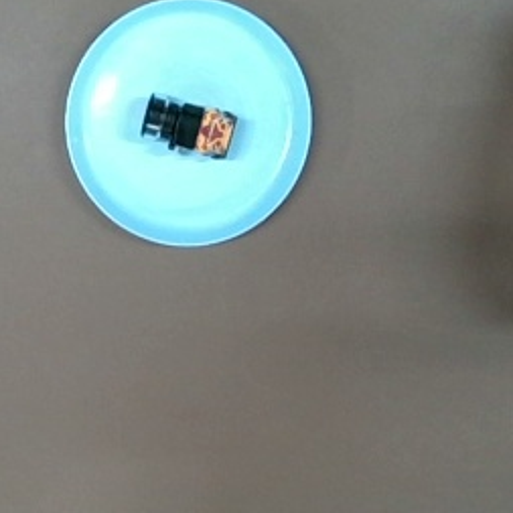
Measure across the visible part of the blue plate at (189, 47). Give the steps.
Actual size ~ 18.7 cm
Edge pixels: (65, 122), (311, 122)
Size in pixels = 311 - 65 = 246 px
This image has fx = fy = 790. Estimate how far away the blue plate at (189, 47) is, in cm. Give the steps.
Distance = focal length * actual size / size in pixels = 790 * 18.7 / 246 = 60.1 cm
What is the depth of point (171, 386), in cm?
65.1
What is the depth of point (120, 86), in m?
0.601
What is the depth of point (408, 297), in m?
0.631
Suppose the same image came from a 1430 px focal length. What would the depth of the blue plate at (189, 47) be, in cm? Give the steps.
Distance = focal length * actual size / size in pixels = 1430 * 18.7 / 246 = 108.7 cm
